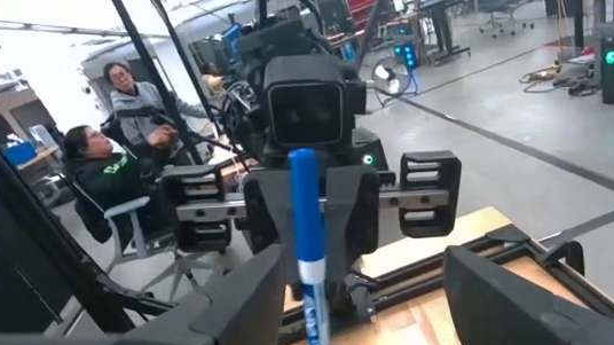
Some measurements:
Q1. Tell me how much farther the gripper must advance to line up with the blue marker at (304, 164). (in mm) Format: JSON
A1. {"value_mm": 41}

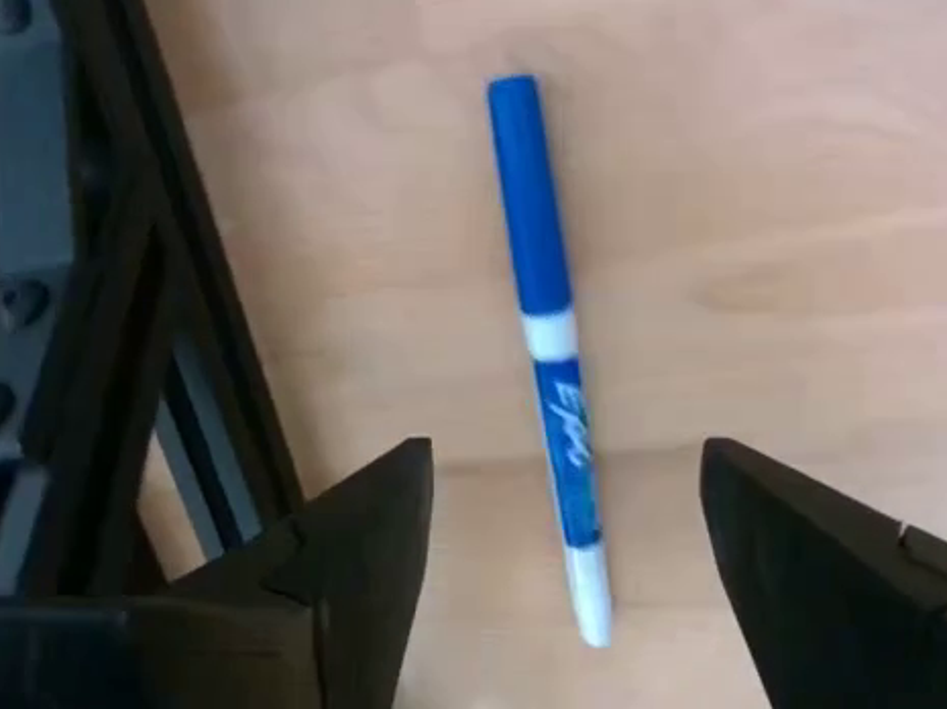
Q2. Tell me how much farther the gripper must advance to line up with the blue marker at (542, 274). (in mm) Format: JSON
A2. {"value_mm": 34}

